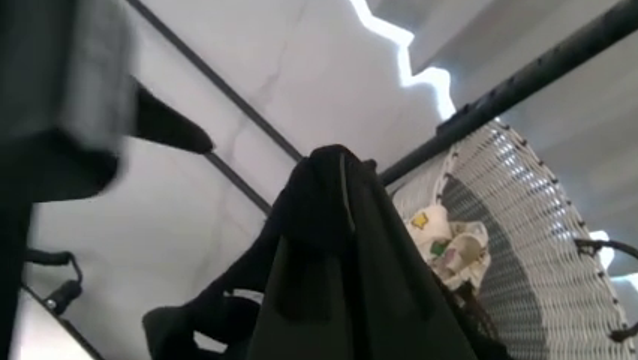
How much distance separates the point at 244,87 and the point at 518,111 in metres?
0.737

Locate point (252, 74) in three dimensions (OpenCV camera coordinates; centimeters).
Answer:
(-15.6, -24.7, 113.0)

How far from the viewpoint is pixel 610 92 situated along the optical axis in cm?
113.6

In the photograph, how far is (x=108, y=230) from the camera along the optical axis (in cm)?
89.0

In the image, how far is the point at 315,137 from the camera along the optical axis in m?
1.139

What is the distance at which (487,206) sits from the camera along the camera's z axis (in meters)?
0.862

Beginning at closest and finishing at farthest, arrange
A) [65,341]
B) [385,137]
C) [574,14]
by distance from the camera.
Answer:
1. [65,341]
2. [574,14]
3. [385,137]

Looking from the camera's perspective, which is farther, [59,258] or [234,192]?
[234,192]

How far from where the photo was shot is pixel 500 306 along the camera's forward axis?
0.897 m

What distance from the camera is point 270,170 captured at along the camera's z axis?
41.94 inches

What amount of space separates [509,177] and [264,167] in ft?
1.644

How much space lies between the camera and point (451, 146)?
681 millimetres

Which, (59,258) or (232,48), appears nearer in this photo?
(59,258)

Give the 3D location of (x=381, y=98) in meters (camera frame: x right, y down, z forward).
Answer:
(0.158, -0.210, 1.259)

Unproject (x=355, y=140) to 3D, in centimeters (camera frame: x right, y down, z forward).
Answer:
(8.7, -9.6, 118.2)

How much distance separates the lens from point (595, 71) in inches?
44.48

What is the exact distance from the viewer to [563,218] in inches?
29.96

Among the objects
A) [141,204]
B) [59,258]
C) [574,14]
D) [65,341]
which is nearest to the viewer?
[65,341]

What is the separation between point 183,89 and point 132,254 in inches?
14.63

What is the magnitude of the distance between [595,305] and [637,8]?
0.467 metres

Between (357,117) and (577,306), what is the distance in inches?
25.28

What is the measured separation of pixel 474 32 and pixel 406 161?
0.636 m

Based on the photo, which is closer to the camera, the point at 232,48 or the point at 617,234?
the point at 232,48
